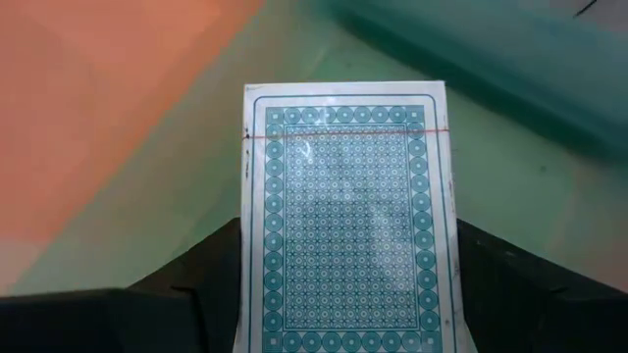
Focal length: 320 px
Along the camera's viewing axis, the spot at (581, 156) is 17.9 centimetres out.
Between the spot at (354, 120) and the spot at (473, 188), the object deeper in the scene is the spot at (473, 188).
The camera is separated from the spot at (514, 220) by 17.3 centimetres.
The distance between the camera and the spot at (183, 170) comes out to 18.5 centimetres.
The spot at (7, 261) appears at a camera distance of 17.0 centimetres.
